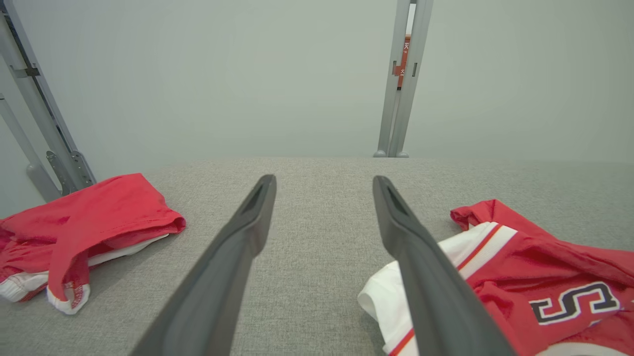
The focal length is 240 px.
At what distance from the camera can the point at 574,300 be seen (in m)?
0.17

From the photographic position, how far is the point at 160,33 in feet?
1.98

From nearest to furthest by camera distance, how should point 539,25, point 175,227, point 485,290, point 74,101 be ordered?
point 485,290, point 175,227, point 539,25, point 74,101

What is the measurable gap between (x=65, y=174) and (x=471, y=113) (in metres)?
1.27

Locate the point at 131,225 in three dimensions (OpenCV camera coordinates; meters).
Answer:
(-0.180, 0.055, 0.231)

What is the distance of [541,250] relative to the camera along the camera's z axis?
182mm

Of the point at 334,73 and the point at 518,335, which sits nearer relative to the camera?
the point at 518,335

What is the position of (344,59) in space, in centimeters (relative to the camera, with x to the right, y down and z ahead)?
(7.5, -29.0, 63.2)

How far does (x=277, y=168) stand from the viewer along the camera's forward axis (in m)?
0.41

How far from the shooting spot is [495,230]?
19.9 centimetres

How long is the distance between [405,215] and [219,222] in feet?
0.84

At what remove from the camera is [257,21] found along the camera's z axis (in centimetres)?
59.1

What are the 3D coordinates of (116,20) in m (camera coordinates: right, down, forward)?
(-0.505, -0.377, 0.585)

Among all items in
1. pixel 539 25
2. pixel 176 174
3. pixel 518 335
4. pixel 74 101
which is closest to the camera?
pixel 518 335

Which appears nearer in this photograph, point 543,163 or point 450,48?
point 543,163

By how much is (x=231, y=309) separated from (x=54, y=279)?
237mm

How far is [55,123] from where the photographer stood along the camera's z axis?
708 mm

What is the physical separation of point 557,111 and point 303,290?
2.957ft

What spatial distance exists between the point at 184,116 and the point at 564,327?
2.735 feet

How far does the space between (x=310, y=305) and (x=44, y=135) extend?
100.1 centimetres

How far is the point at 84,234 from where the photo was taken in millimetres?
207

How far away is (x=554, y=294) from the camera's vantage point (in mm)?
182

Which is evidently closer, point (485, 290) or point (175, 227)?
point (485, 290)
